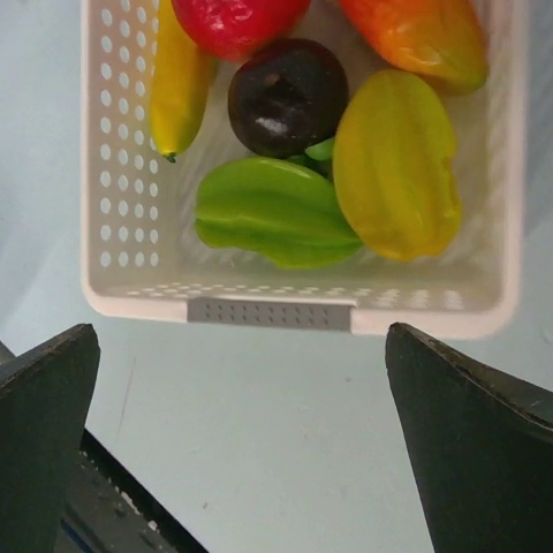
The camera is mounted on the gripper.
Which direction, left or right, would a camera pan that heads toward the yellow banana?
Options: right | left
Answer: left
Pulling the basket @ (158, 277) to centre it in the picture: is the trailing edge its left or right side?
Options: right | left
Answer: left
